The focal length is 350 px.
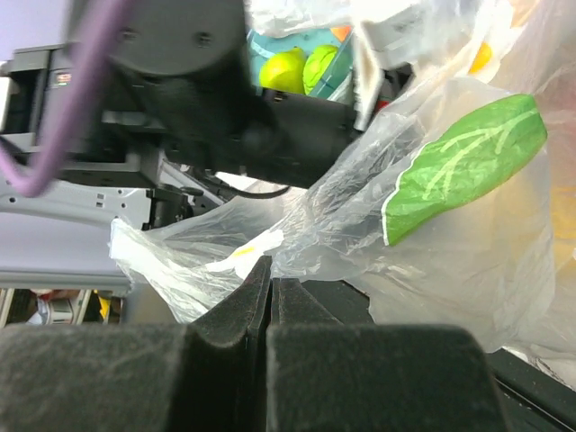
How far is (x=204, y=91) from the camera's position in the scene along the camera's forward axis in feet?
0.446

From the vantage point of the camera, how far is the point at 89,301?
2.148m

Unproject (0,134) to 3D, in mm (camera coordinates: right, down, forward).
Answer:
(-157, -45, 188)

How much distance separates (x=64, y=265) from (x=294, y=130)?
74.9 centimetres

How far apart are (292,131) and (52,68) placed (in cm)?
13.7

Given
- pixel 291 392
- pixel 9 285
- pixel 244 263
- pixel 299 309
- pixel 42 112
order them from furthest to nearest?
pixel 9 285 > pixel 42 112 > pixel 244 263 > pixel 299 309 > pixel 291 392

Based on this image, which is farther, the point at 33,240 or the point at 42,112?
the point at 33,240

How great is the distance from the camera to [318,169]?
0.651 feet

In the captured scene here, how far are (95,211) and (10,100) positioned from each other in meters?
0.253

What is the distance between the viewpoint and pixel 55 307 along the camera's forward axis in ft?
6.790

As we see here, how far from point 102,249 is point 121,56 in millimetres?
765

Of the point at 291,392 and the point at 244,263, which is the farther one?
the point at 244,263

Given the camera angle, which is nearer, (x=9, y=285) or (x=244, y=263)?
(x=244, y=263)

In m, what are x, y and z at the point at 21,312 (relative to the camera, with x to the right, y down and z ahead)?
(-1.566, 0.552, 2.029)

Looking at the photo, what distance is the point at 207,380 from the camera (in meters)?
0.046

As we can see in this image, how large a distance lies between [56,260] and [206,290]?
0.729 metres

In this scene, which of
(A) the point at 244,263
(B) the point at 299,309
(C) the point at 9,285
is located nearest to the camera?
(B) the point at 299,309

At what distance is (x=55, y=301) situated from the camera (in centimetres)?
208.8

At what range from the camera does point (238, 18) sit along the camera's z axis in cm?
12.6

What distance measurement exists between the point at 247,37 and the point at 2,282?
0.789m

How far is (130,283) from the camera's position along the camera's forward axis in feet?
2.687

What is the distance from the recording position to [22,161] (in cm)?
18.9

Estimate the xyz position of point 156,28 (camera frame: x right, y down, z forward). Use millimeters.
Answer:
(-47, -67, 123)
